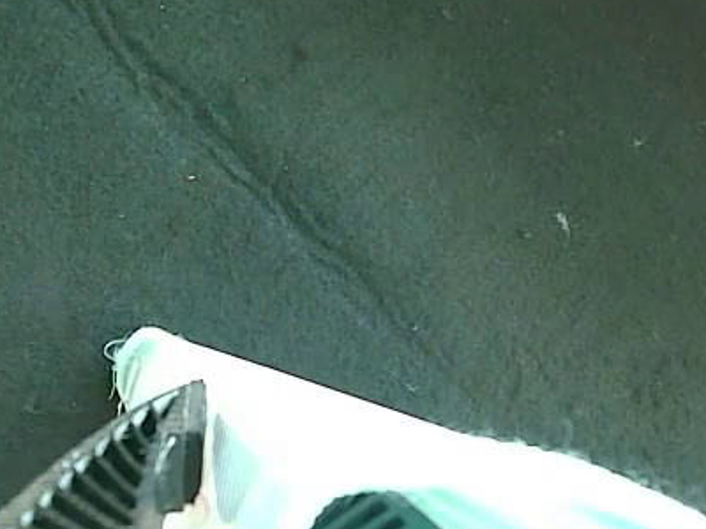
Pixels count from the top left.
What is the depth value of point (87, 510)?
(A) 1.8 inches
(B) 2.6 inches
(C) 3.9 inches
C
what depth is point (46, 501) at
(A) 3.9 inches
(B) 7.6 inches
A
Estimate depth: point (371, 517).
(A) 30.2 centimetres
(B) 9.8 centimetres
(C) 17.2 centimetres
B
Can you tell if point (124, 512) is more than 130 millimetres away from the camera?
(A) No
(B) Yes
A
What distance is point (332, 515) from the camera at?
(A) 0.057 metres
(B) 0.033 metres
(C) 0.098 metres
C
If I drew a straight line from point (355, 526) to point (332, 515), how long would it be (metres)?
0.003 metres
